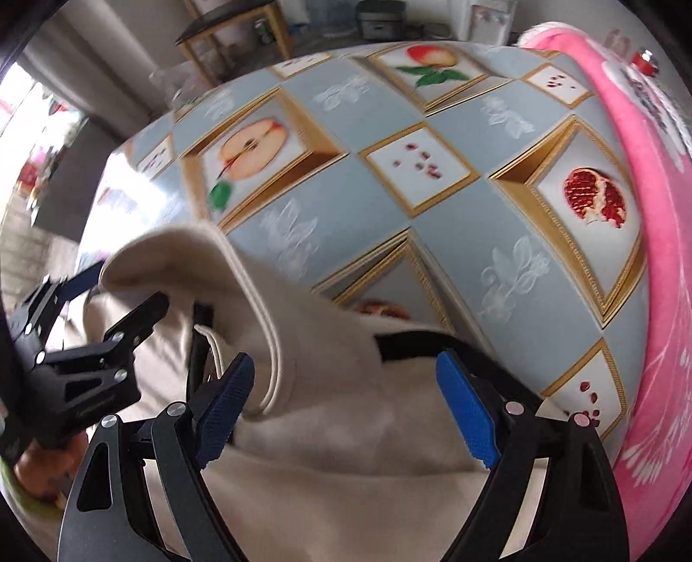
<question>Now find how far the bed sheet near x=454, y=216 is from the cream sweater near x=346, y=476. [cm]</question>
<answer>It's about 17.7cm.</answer>
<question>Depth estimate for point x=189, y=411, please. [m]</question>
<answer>That's 0.067m.</answer>
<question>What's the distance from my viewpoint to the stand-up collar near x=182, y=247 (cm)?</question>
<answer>About 12.9cm from the camera.</answer>
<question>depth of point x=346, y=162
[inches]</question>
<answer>I'd say 7.2in.</answer>
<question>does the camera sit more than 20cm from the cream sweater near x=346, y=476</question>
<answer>no</answer>
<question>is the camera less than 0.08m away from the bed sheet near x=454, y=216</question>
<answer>no</answer>
